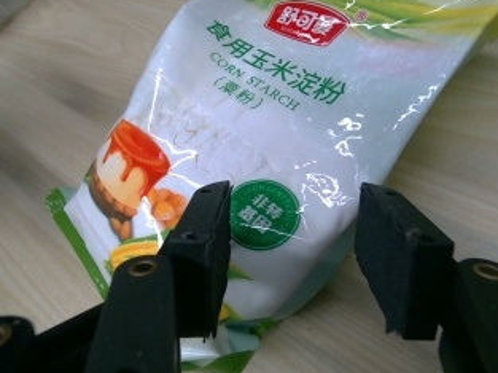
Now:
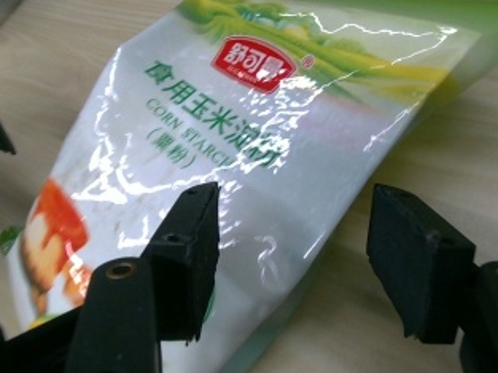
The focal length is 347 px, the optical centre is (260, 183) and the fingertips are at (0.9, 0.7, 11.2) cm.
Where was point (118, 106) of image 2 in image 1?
[184, 57]
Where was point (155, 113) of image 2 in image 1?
[218, 65]
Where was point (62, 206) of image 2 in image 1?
[140, 142]
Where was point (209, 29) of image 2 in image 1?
out of view
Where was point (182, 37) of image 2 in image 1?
[234, 3]
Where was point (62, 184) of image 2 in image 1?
[137, 124]
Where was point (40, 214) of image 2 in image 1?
[115, 153]
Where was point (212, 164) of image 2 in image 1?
[279, 105]
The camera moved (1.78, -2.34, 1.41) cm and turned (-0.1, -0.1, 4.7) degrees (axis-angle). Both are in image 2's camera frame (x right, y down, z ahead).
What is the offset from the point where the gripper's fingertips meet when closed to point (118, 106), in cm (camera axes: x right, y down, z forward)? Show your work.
Match in image 1: (184, 57)
Lens distortion: small
With the camera's turn undone = (184, 57) rotated by (0.1, 0.1, -4.7) degrees = (174, 63)
Parallax in x = 174 - 118 = 56 px
Pixels from centre = 174 - 260 = -86 px
Depth = (focal length × move right - pixels from centre × move ahead) / parallax = (347 × 1.78 - (-86) × 1.41) / 56 = (617.66 - (-121.26)) / 56 = 738.92 / 56 = 13.2 cm
Right of the camera = (x - centre x) × depth / focal length = (118 - 260) × 13.2 / 347 = -5.4 cm
Down from the camera = (y - centre y) × depth / focal length = (106 - 183) × 13.2 / 347 = -2.9 cm
Offset = (right, down, depth) - fingertips = (-5.4, -2.9, 13.2) - (0.9, 0.7, 11.2) = (-6.3, -3.6, 2.0) cm
Is that point where the fingertips would close? no
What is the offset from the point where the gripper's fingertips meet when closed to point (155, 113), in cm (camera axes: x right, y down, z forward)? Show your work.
Match in image 1: (218, 65)
Lens distortion: small
With the camera's turn undone = (218, 65) rotated by (0.1, 0.1, -4.7) degrees = (209, 68)
Parallax in x = 209 - 155 = 54 px
Pixels from centre = 209 - 260 = -51 px
Depth = (focal length × move right - pixels from centre × move ahead) / parallax = (347 × 1.78 - (-51) × 1.41) / 54 = (617.66 - (-71.91)) / 54 = 689.57 / 54 = 12.8 cm
Right of the camera = (x - centre x) × depth / focal length = (155 - 260) × 12.8 / 347 = -3.9 cm
Down from the camera = (y - centre y) × depth / focal length = (113 - 183) × 12.8 / 347 = -2.6 cm
Offset = (right, down, depth) - fingertips = (-3.9, -2.6, 12.8) - (0.9, 0.7, 11.2) = (-4.8, -3.3, 1.6) cm
Is that point where the fingertips would close? no
